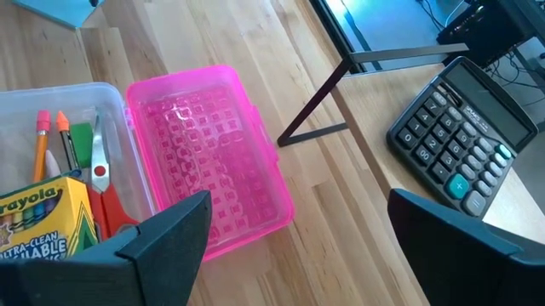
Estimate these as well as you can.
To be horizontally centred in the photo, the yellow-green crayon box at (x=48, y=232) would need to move right.
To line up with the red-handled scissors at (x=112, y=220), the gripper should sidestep left.
